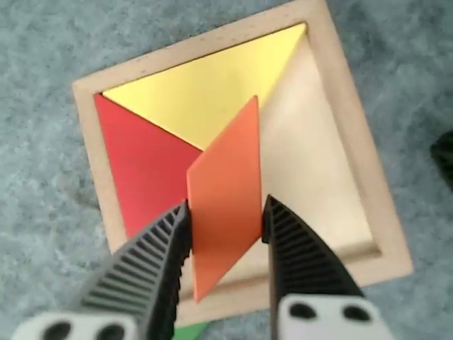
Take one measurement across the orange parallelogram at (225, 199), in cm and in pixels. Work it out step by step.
Physical size: about 2.7 cm
Edge pixels: (187, 201), (261, 198)
Size in the image = sqrt((261 - 187)^2 + (201 - 198)^2) = 74 px
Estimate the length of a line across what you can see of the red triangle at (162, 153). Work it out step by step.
Physical size: about 4.1 cm
Edge pixels: (110, 166), (193, 146)
Size in the image = sqrt((193 - 110)^2 + (166 - 146)^2) = 85 px
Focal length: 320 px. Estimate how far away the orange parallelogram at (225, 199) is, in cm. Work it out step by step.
Depth = focal length * physical size / size in the image = 320 * 2.7 / 74 = 11.7 cm
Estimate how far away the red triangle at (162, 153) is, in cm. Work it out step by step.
Depth = focal length * physical size / size in the image = 320 * 4.1 / 85 = 15.4 cm
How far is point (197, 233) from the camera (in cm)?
12.0
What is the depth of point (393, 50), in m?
0.152
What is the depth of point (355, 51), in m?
0.154
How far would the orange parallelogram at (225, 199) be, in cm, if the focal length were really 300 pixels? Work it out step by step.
Depth = focal length * physical size / size in the image = 300 * 2.7 / 74 = 10.9 cm
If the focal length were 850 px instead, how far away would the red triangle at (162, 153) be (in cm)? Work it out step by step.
Depth = focal length * physical size / size in the image = 850 * 4.1 / 85 = 41.0 cm
